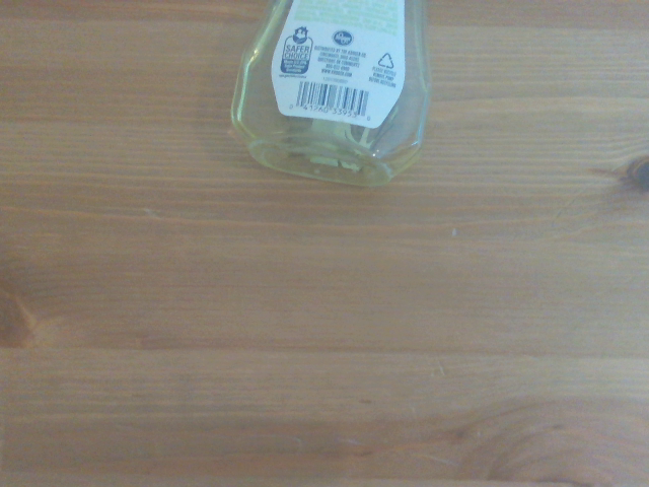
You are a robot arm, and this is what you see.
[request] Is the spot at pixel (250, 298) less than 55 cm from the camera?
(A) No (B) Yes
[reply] (B)
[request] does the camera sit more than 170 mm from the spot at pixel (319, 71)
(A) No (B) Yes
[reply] (B)
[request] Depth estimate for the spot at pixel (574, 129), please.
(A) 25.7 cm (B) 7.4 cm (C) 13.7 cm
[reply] (A)
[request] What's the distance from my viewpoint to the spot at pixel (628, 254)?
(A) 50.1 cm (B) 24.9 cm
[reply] (B)
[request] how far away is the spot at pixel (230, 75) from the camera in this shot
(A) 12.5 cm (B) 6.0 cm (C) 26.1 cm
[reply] (C)
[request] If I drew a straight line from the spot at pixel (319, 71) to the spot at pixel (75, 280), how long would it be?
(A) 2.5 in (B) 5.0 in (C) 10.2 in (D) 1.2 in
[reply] (B)
